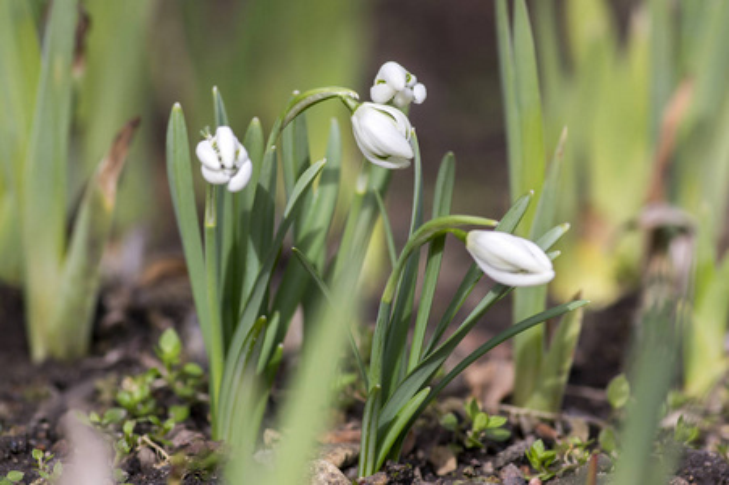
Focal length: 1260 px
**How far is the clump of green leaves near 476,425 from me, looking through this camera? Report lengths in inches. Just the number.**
13.5

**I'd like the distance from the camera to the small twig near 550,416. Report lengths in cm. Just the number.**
37.3

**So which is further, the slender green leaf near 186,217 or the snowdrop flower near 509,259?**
slender green leaf

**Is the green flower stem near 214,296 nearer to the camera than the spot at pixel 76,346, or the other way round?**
green flower stem near 214,296

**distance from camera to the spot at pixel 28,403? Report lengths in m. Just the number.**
0.382

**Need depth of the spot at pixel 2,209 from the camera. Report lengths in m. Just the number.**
0.421

